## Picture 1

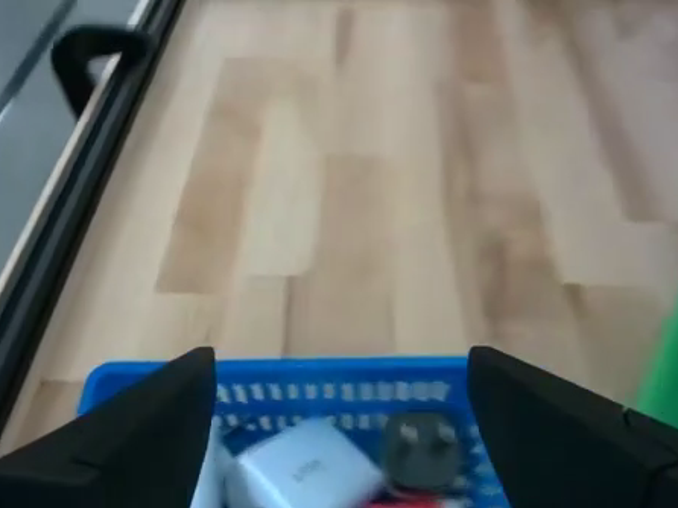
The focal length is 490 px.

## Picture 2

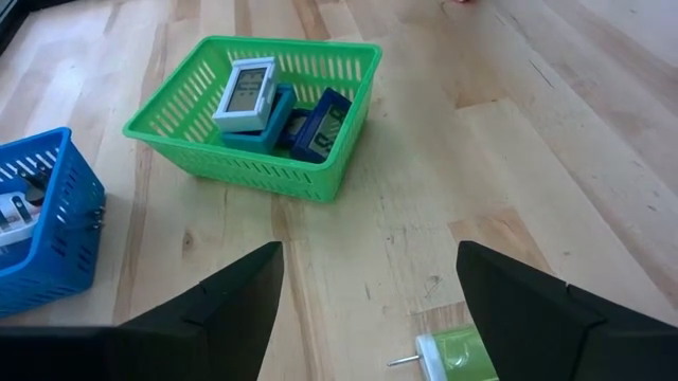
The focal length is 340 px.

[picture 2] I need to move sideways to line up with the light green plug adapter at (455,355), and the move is 1.5 inches to the right.
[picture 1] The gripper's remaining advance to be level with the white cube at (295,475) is 1.5 inches.
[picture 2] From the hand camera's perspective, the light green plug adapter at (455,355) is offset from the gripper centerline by 2.3 inches down.
